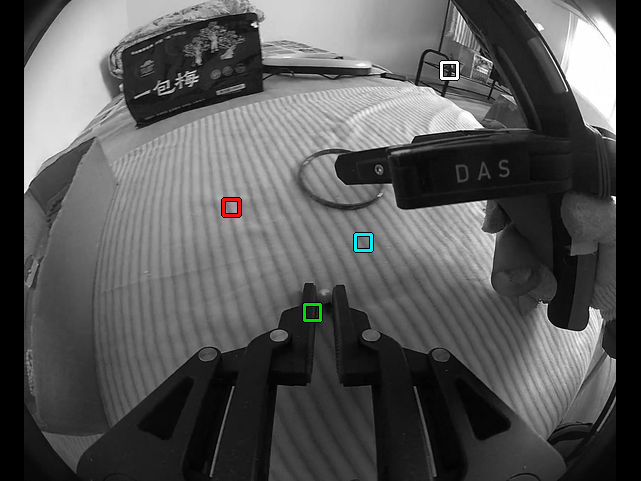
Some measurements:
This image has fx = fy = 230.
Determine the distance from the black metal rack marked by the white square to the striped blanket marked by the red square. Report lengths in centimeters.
190.1 cm
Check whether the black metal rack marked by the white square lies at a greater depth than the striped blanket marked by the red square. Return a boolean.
true
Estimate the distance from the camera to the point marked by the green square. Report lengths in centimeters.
9.1 cm
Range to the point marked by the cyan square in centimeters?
14.5 cm
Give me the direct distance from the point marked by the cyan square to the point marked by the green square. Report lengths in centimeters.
6.8 cm
